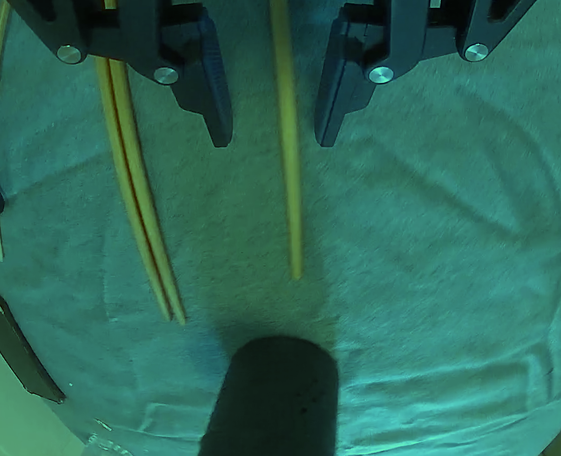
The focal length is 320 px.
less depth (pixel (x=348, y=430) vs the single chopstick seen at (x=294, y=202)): The single chopstick seen at (x=294, y=202).
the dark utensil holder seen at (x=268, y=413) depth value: 143 mm.
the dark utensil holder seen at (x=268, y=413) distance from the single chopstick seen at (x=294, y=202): 106 mm.
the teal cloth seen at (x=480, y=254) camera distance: 153 mm.
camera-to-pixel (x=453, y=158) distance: 135 mm.
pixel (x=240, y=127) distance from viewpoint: 142 mm.
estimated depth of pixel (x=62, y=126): 150 mm.
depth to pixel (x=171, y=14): 61 mm.
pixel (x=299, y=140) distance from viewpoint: 142 mm.
